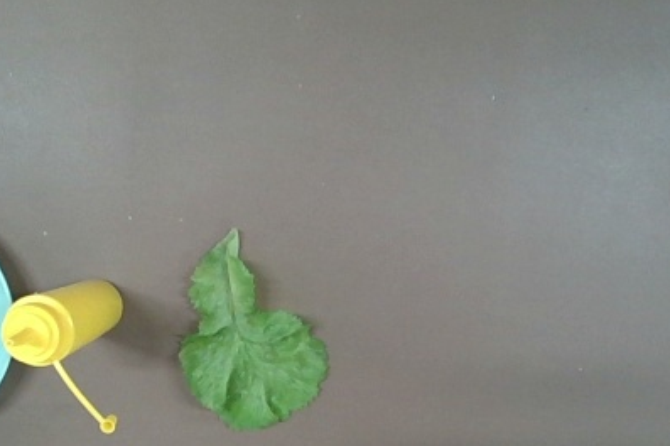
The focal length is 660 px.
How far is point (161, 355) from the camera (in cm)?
57.0
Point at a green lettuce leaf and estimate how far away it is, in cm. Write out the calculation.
Location: (255, 365)
Edge pixels: (191, 280), (290, 410)
Span in the image = sqrt((290 - 191)^2 + (410 - 280)^2) = 163 px
Actual span ≈ 14.2 cm
Distance = focal length * actual span / span in the image = 660 * 14.2 / 163 = 57.5 cm
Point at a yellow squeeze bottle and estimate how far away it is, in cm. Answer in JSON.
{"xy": [46, 326], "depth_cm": 41.4}
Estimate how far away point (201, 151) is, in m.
0.541
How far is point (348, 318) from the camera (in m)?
0.563
